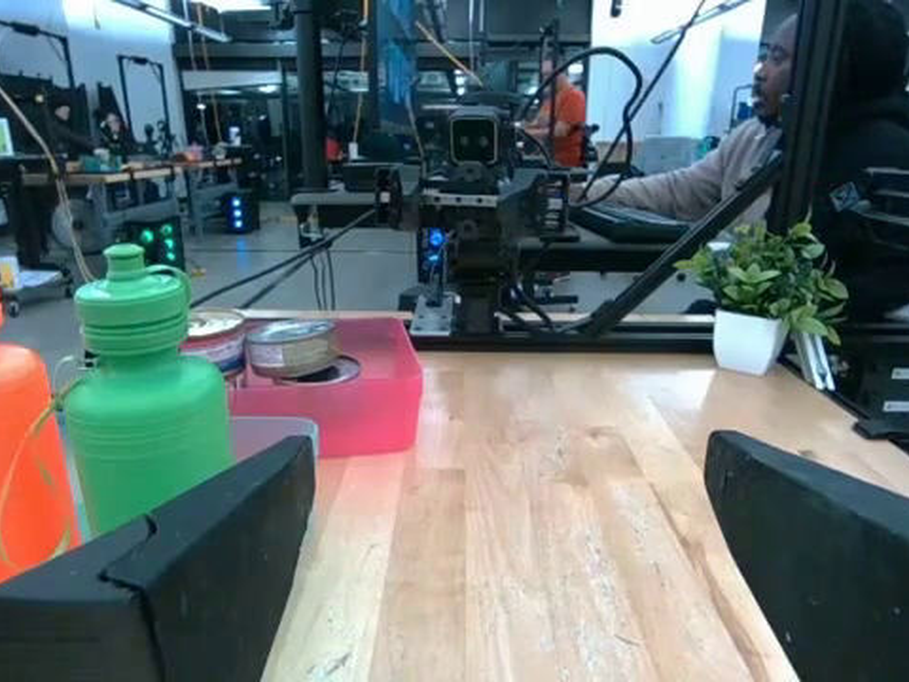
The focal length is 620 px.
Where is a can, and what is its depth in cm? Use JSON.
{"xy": [290, 343], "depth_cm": 55.1}
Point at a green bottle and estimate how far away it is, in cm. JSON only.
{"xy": [142, 406], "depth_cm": 27.0}
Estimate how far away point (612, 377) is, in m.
0.67
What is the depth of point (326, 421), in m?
0.47
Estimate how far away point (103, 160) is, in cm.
417.5
